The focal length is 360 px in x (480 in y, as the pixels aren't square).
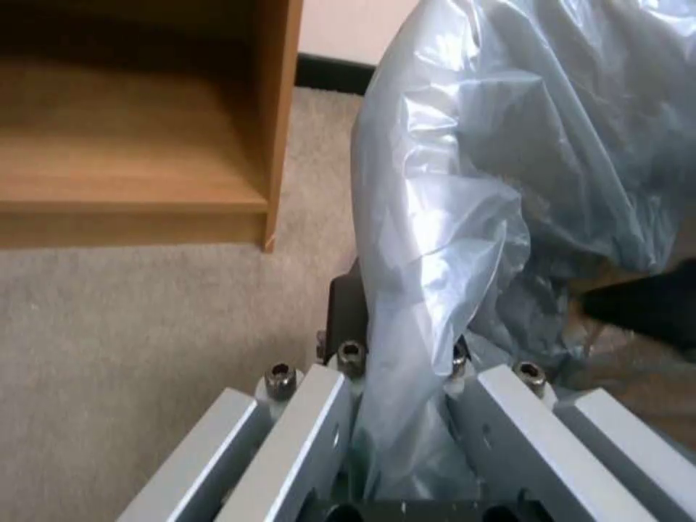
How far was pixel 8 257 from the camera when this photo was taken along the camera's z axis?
0.38 metres

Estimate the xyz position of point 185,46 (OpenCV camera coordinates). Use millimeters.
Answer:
(-255, -252, 547)

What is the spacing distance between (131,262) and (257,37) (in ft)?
0.92

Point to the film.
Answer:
[435,239]

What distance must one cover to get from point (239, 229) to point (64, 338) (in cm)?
20.4

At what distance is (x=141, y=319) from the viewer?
1.294ft

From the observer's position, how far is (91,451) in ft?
1.07

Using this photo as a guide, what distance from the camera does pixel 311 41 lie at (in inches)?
27.08

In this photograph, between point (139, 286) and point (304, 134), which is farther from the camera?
point (304, 134)

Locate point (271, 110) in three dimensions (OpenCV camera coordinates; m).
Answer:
(-0.086, -0.127, 0.395)

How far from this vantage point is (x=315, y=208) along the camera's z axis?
0.55 m

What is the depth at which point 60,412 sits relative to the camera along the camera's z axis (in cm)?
33.2

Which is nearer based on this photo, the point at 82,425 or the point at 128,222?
the point at 82,425

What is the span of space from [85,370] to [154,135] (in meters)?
0.22

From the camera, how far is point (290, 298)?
1.510 ft

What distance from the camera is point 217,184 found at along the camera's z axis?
1.418ft

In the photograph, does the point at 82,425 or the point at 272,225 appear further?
the point at 272,225

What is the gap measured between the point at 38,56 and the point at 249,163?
11.48 inches
